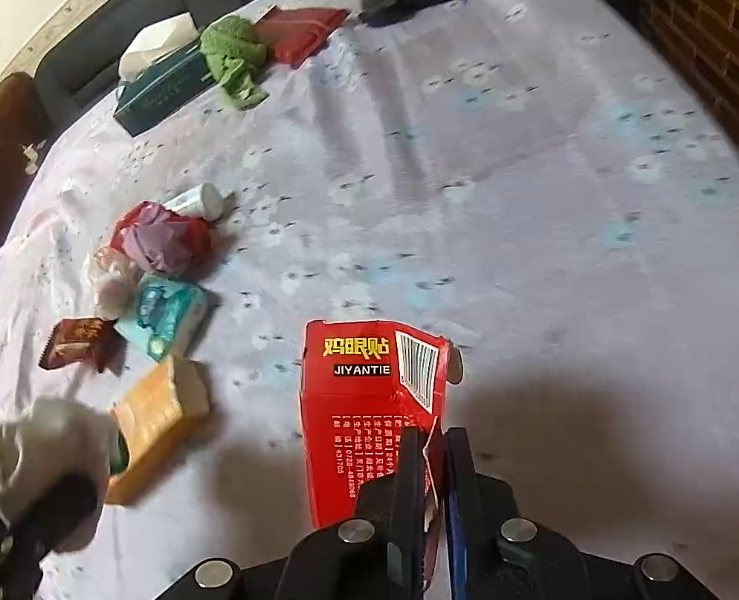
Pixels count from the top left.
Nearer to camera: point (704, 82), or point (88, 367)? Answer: Point (88, 367)
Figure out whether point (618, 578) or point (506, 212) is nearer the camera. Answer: Point (618, 578)
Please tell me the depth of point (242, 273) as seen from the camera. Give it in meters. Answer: Approx. 0.293 metres
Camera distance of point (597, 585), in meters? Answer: Approx. 0.058 metres
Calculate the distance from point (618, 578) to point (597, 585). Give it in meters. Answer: Approx. 0.004 metres
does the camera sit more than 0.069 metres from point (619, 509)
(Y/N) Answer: Y
